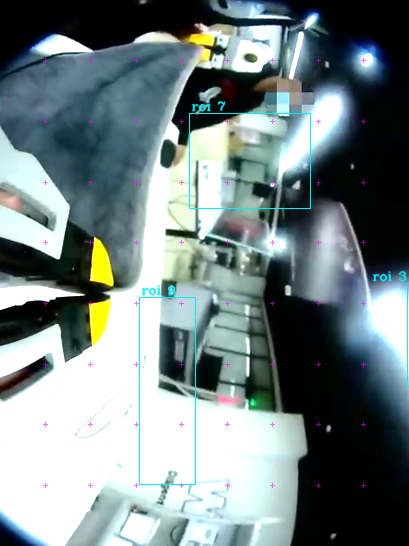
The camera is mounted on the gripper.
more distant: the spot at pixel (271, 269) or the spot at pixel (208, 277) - the spot at pixel (271, 269)
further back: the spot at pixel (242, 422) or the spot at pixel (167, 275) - the spot at pixel (167, 275)
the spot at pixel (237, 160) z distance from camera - 3.98 m
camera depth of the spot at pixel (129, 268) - 0.13 m
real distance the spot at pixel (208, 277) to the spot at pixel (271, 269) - 2.16 m
